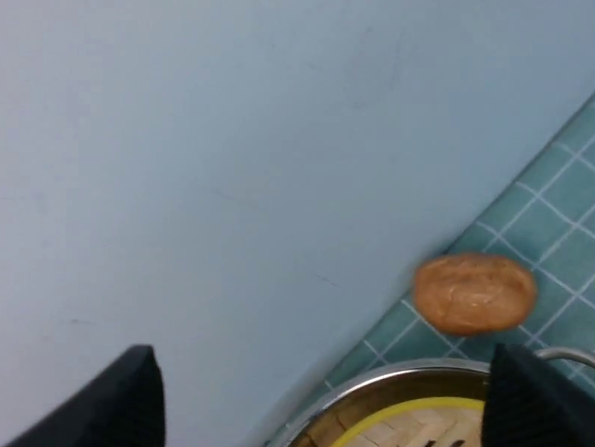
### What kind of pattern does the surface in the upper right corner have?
It has a grid of pale lines, like tiles.

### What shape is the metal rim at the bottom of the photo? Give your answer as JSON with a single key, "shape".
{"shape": "curved, like part of a circle"}

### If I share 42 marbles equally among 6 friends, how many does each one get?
Seven marbles each

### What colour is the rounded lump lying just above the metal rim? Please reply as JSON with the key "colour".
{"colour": "orange-brown"}

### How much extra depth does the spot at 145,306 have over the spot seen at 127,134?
~0.073 metres

